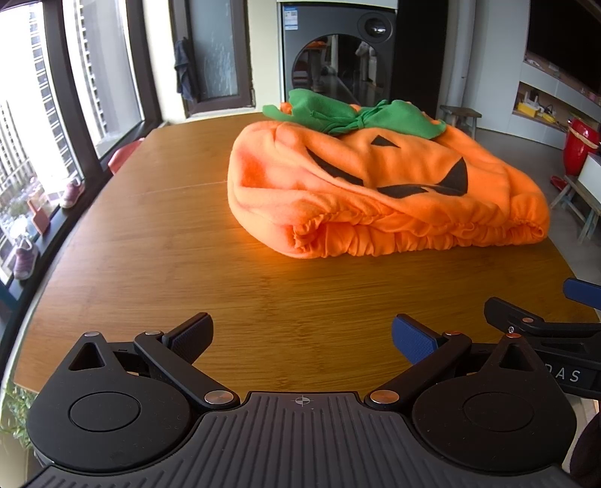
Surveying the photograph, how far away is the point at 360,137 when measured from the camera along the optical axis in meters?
0.355

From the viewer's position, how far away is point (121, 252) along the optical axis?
262mm

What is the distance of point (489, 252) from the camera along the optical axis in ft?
0.839

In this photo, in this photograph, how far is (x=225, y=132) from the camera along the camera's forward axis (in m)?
0.471

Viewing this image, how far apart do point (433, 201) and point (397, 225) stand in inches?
1.56

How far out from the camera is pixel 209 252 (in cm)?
26.1

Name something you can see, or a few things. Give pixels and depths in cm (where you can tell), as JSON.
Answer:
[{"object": "green collar", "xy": [349, 115], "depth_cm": 41.4}, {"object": "wooden table", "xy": [169, 244], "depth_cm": 27.0}, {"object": "orange pumpkin costume", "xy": [376, 188]}]

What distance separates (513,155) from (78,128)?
2.809m

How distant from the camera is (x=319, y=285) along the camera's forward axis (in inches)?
9.20

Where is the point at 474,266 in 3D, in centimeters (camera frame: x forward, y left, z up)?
(24.3, -17.1, -1.6)

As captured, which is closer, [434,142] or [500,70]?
[434,142]

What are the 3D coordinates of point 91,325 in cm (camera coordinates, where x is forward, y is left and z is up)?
(19.9, 19.3, -6.8)

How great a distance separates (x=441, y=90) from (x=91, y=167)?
221.4 cm

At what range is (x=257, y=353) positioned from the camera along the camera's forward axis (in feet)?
0.627

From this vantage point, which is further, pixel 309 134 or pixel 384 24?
pixel 384 24

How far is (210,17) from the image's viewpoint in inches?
45.07

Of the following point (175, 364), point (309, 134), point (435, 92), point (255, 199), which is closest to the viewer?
point (175, 364)

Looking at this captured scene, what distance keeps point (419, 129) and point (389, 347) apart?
341 mm
